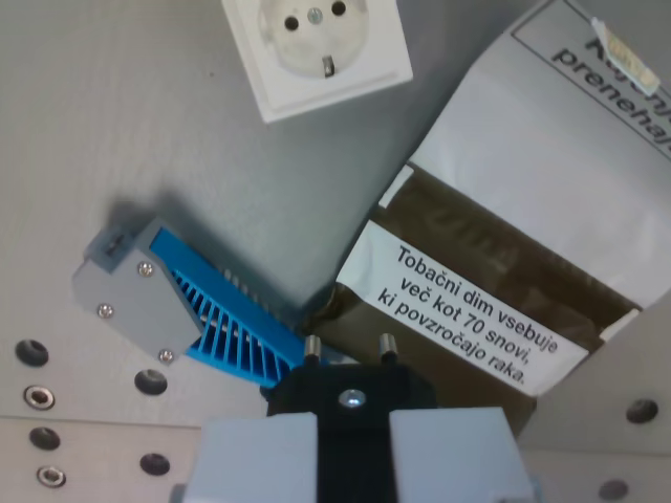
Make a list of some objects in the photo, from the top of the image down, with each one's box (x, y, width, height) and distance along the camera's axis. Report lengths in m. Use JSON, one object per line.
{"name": "white power socket", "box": [222, 0, 191, 123], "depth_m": 0.253}
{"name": "brown tobacco pouch", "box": [305, 167, 332, 265], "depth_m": 0.331}
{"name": "blue gray plastic device", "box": [73, 220, 230, 167], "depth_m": 0.291}

